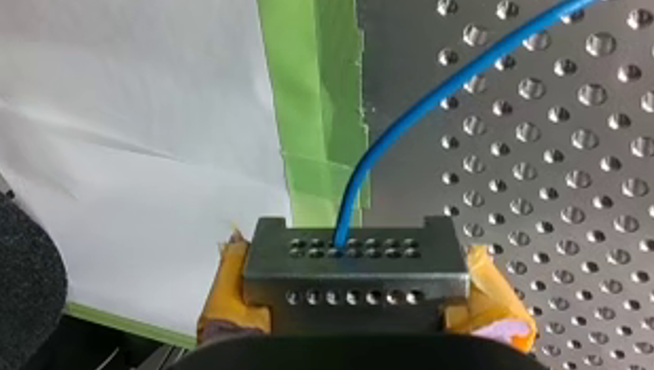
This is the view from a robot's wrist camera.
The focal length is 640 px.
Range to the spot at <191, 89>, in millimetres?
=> 306
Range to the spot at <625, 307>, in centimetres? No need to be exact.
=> 29
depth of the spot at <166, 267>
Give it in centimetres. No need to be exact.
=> 44
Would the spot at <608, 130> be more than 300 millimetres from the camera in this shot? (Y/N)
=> N
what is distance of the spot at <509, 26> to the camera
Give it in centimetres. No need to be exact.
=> 21
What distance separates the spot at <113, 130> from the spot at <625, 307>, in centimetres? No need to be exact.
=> 28
